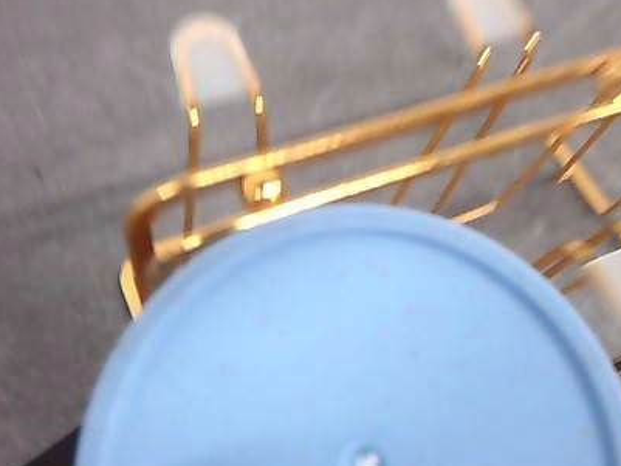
Q: the depth at the spot at pixel column 24, row 215 in mm? Just the number.
A: 314
Q: 40 millimetres — is the spot at pixel column 462, row 443 closer than that to the camera?
A: no
Q: Tell me if the spot at pixel column 85, row 347 is beyond 500 millimetres from the camera.
A: no
Q: The spot at pixel column 231, row 404 is it farther from camera than the spot at pixel column 459, row 186?
A: no
Q: How far back from the lens is the spot at pixel column 205, row 438 in mm? Just the number.
A: 73
Q: what is distance of the spot at pixel column 304, row 186 to the camera
Report lengths in mm. Just the number.
A: 338
Q: What is the true 3D distance from the spot at pixel column 231, row 404 to the spot at pixel column 304, row 186 in mm? Just the number.
A: 267
